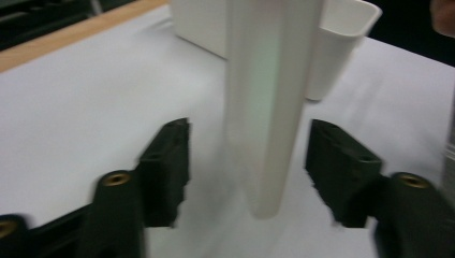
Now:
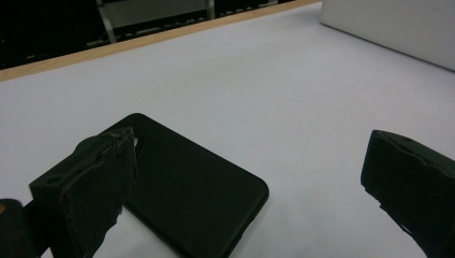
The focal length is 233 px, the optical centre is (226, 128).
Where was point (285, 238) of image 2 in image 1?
out of view
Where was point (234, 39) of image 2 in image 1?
[58, 80]
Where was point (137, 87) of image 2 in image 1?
out of view
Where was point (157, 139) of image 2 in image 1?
out of view
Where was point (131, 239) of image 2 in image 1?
out of view
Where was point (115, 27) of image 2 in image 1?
out of view
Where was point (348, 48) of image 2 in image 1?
[201, 76]
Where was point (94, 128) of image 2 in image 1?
out of view
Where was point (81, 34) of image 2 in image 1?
out of view
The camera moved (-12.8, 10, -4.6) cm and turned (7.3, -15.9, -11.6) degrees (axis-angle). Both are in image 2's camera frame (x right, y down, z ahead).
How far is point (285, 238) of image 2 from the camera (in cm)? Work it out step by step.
Match in image 1: out of view, so can't triangulate
Depth by eye ≈ 15.5 cm
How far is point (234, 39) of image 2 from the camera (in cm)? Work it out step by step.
Match in image 1: (58, 80)
Lens distortion: small
Without the rotation = (58, 80) rotated by (-7.3, 15.9, 11.6) degrees = (152, 93)
Shift in x = 152 - 234 = -82 px
Pixels from centre = 152 - 226 = -74 px
Depth = (focal length × move right - pixels from centre × move ahead) / shift = (233 × (-12.8) - (-74) × (-4.6)) / (-82) = (-2982.4 - 340.4) / (-82) = -3322.8 / (-82) = 40.5 cm
